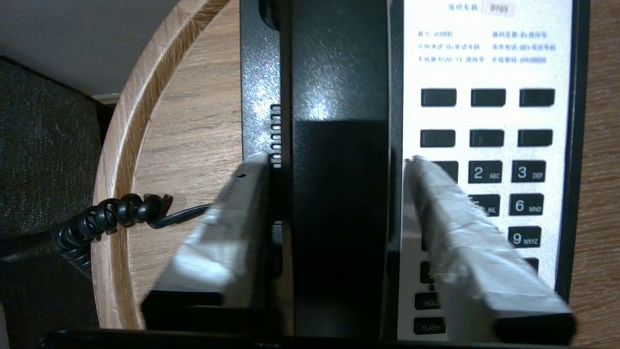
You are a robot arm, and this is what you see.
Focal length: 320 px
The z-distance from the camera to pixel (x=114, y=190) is 176 mm.
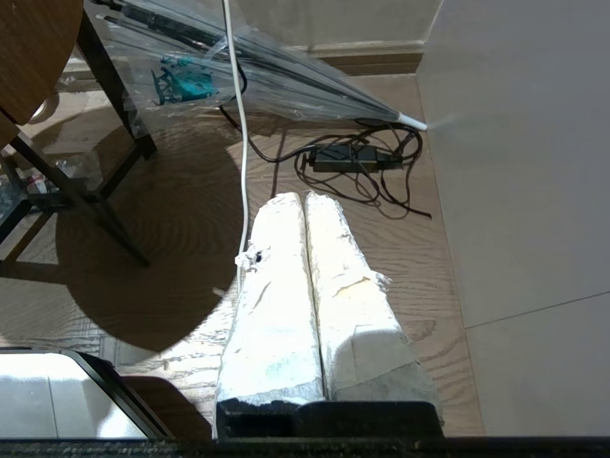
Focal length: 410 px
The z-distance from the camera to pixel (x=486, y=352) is 612 mm.
